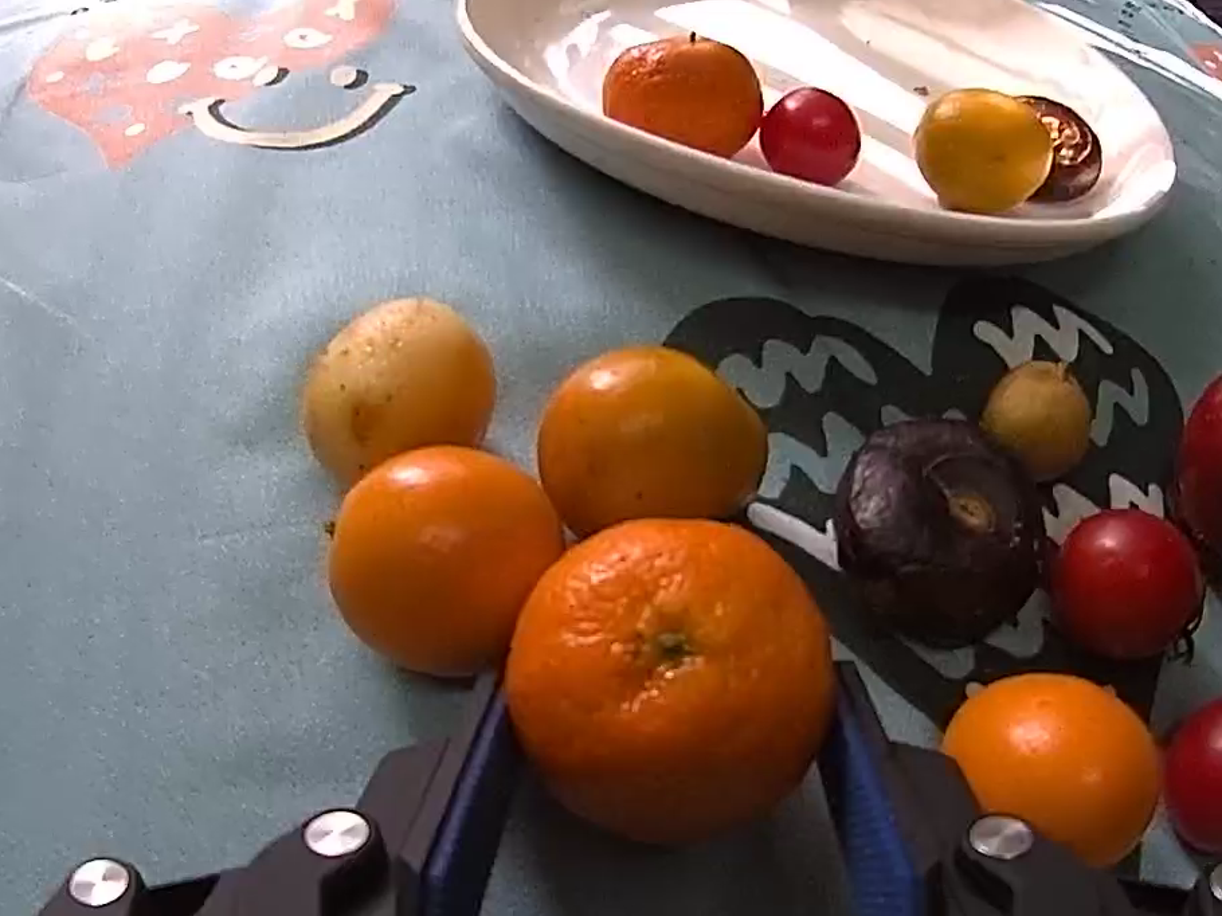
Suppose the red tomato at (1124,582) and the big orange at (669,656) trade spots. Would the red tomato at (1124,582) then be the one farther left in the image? Yes
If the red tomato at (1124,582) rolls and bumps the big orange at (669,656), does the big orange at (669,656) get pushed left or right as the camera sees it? Left
